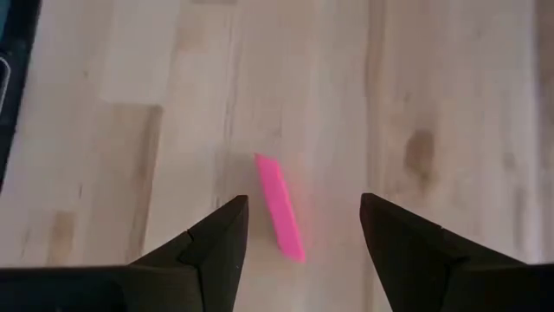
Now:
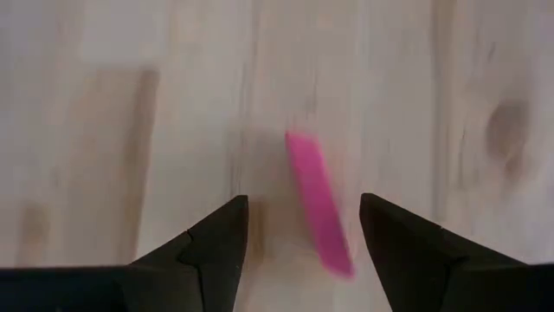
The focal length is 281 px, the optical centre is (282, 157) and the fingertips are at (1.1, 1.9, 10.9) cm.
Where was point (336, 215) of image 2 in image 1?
[294, 215]
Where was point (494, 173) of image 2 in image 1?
[411, 185]
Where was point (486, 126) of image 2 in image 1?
[404, 149]
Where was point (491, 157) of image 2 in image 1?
[408, 173]
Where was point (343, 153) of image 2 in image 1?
[300, 169]
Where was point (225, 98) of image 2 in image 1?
[212, 127]
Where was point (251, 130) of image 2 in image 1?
[232, 152]
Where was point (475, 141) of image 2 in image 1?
[397, 161]
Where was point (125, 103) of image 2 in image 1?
[136, 132]
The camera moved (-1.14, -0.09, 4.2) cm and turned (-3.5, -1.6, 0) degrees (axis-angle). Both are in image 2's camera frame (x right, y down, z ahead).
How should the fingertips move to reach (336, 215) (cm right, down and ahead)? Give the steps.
Match in image 1: (294, 215)
Lens distortion: small
Without the rotation = (294, 215) rotated by (3.5, 1.6, 0) degrees = (302, 197)
Shift in x = 302 - 336 = -34 px
Pixels from centre = 302 - 282 = 20 px
Depth = (focal length * move right - pixels from centre * move ahead) / shift = (281 * (-1.14) - 20 * 4.2) / (-34) = (-320.34 - 84) / (-34) = -404.34 / (-34) = 11.9 cm
Right of the camera = (x - centre x) * depth / focal length = (336 - 282) * 11.9 / 281 = 2.3 cm
Down from the camera = (y - centre y) * depth / focal length = (215 - 157) * 11.9 / 281 = 2.5 cm
Offset = (right, down, depth) - fingertips = (2.3, 2.5, 11.9) - (1.1, 1.9, 10.9) = (1.2, 0.6, 1.0) cm
Between the fingers? maybe
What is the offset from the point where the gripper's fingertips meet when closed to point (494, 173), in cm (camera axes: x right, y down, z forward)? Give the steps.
Match in image 1: (411, 185)
Lens distortion: small
Without the rotation = (411, 185) rotated by (3.5, 1.6, 0) degrees = (420, 168)
Shift in x = 420 - 494 = -74 px
Pixels from centre = 420 - 282 = 138 px
Depth = (focal length * move right - pixels from centre * move ahead) / shift = (281 * (-1.14) - 138 * 4.2) / (-74) = (-320.34 - 579.6) / (-74) = -899.94 / (-74) = 12.2 cm
Right of the camera: about 9.4 cm
Down from the camera: about 0.7 cm
Offset = (right, down, depth) - fingertips = (9.4, 0.7, 12.2) - (1.1, 1.9, 10.9) = (8.3, -1.2, 1.3) cm
Between the fingers? no
